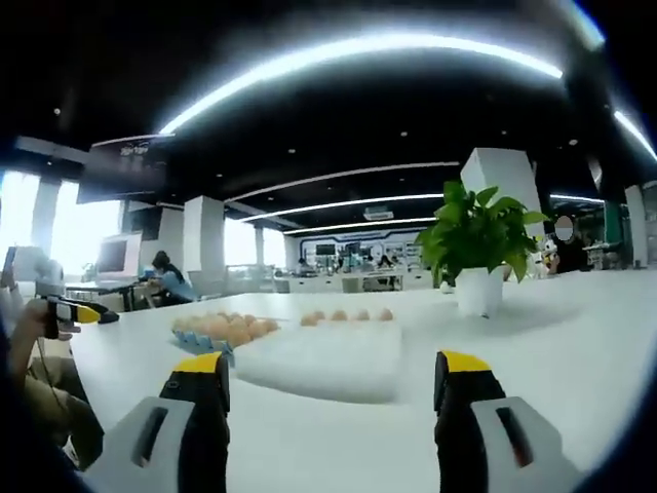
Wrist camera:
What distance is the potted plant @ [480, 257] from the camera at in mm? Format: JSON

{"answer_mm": 416}

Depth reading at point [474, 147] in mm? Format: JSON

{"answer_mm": 2811}

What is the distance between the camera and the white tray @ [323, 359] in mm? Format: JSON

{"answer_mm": 261}

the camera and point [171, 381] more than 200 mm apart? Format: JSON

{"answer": false}

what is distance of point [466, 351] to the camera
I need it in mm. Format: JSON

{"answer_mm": 287}

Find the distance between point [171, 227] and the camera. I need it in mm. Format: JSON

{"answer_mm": 4280}

